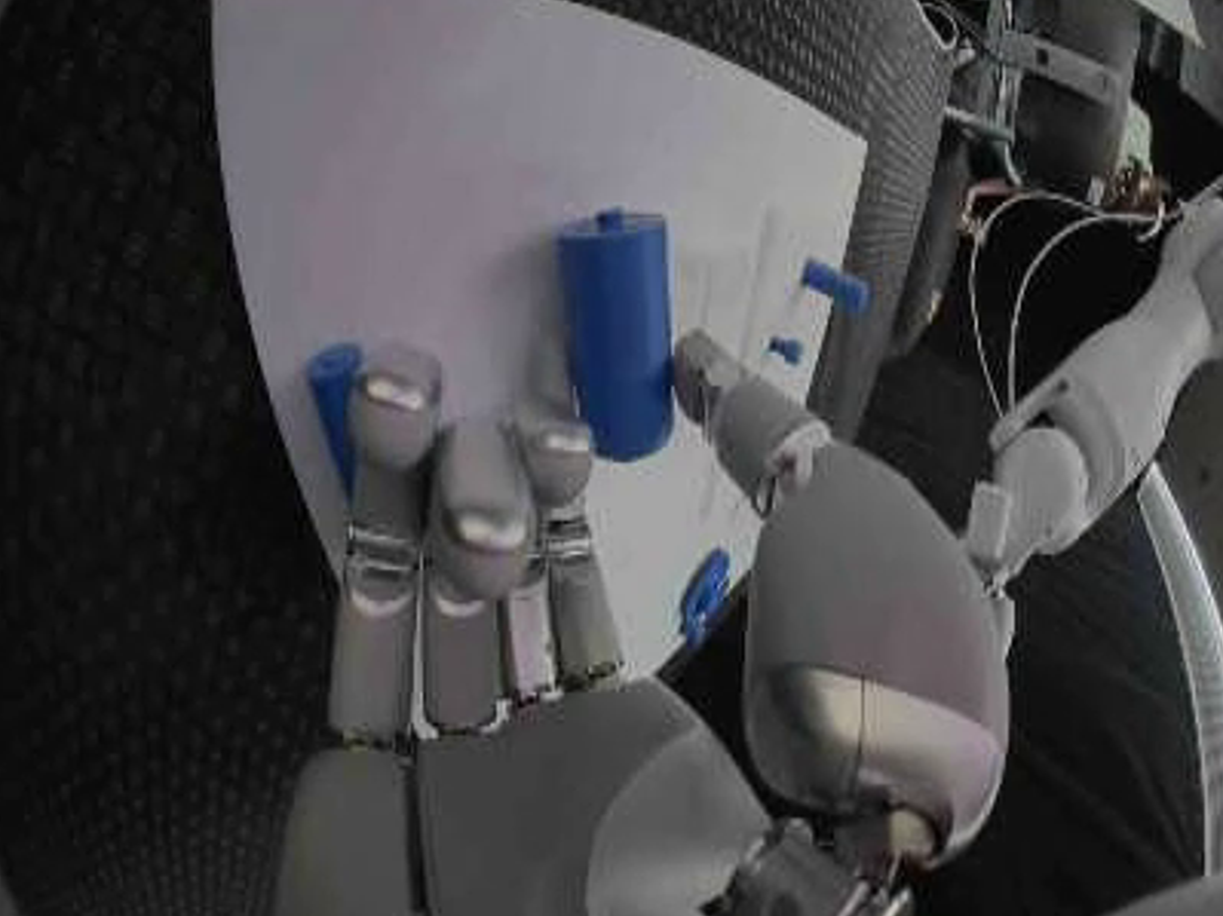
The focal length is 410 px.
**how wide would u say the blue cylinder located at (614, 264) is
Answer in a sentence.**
The blue cylinder located at (614, 264) is approximately 3.1 centimetres in width.

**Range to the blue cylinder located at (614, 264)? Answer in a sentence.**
The estimated depth of the blue cylinder located at (614, 264) from the camera is 10.7 centimetres.

